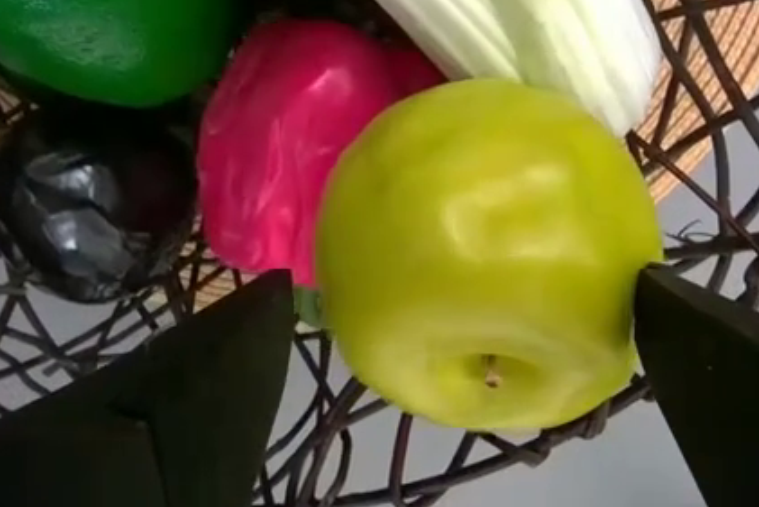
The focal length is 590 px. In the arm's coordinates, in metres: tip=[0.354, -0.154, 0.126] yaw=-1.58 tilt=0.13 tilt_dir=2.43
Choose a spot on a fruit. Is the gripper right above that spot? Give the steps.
Fruit: at (489, 237)
Going straight down, the gripper lands at: (475, 298)
Error right in the picture ≈ 0.002 m
Error up in the picture ≈ 0.015 m
Picture right, in the arm's axes = (cos(yaw), sin(yaw)) = (cos(-1.58), sin(-1.58)) = (-0.009, -1.000)
Picture up, in the arm's axes = (-sin(yaw), cos(yaw)) = (1.000, -0.009)
Move = error right × picture right + error up × picture up = 0.002 × (-0.009, -1.000) + 0.015 × (1.000, -0.009) = (0.015, -0.002) m
New position = tip + move = (0.354, -0.154) + (0.015, -0.002) = (0.369, -0.156) m
Length of the move = √(0.015² + (-0.002)²) = 0.015 m
Lined up (within 0.02 m)? 0.015 < 0.02, so yes
